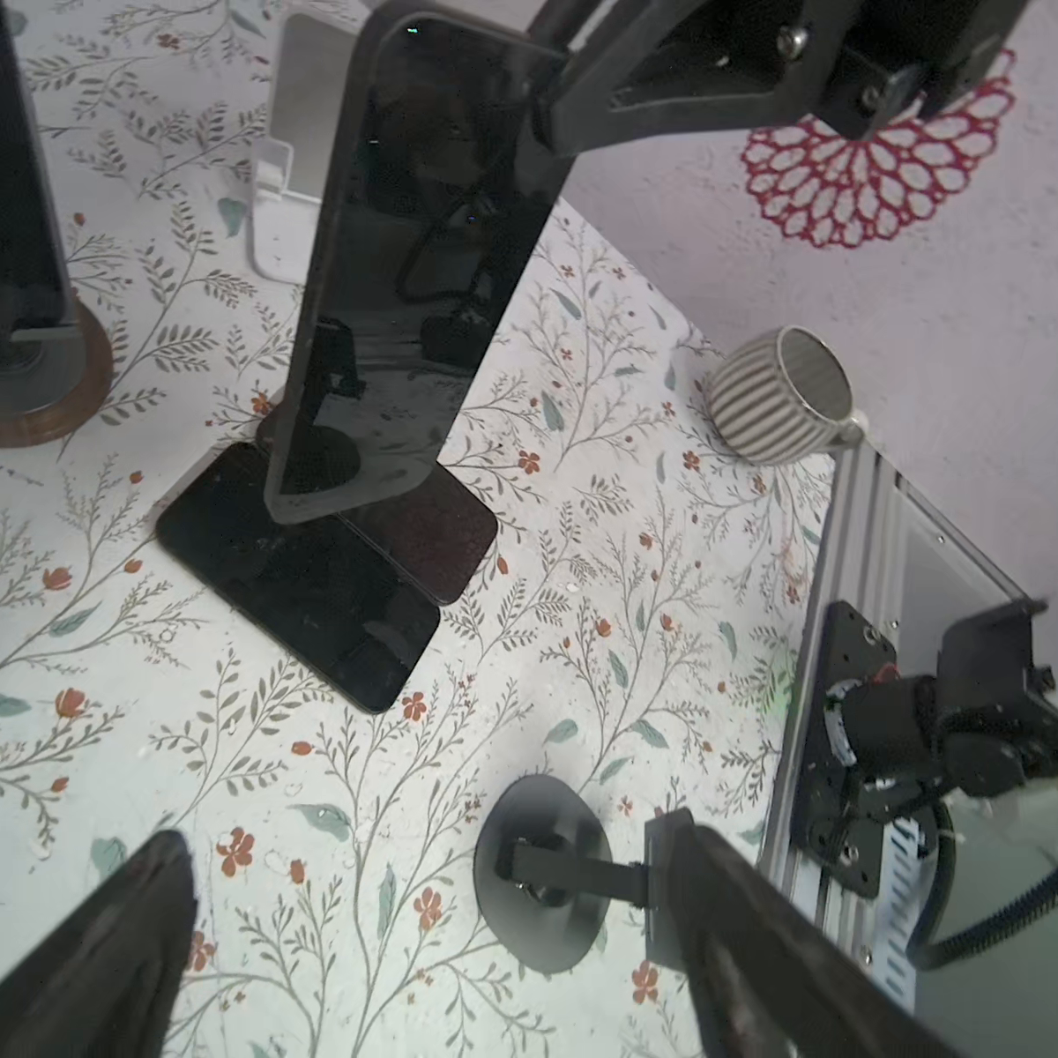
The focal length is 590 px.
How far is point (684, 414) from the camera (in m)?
0.508
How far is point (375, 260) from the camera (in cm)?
15.2
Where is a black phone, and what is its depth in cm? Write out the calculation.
Pixel: (318, 589)
Opposite edges: (193, 482), (412, 670)
Size in pixels = sqrt((412 - 193)**2 + (670 - 482)**2) = 289 px
Actual size ~ 14.6 cm
Distance = focal length * actual size / size in pixels = 590 * 14.6 / 289 = 29.8 cm
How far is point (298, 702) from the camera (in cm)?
29.7
